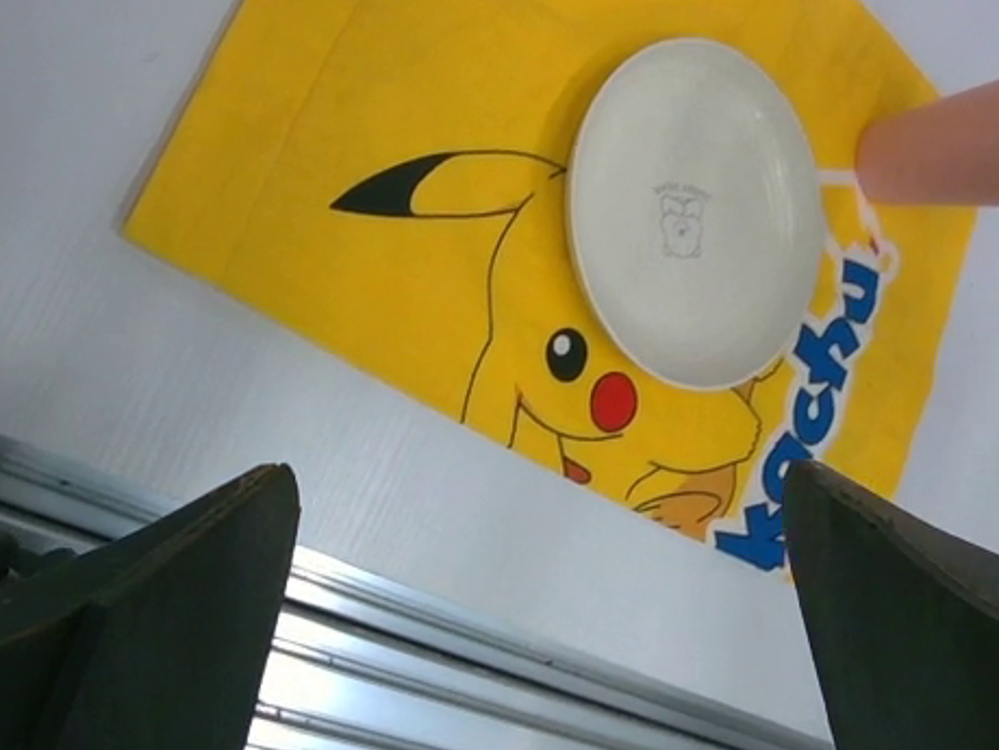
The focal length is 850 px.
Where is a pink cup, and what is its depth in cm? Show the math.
Location: (978, 142)
Endpoints: (976, 88), (976, 205)
Apparent size = 205 − 88 = 117 px
Actual size ≈ 7.2 cm
Distance = focal length × actual size ÷ apparent size = 850 × 7.2 ÷ 117 = 52.3 cm
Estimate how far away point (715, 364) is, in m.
0.51
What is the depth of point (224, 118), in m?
0.36
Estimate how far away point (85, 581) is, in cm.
9.1
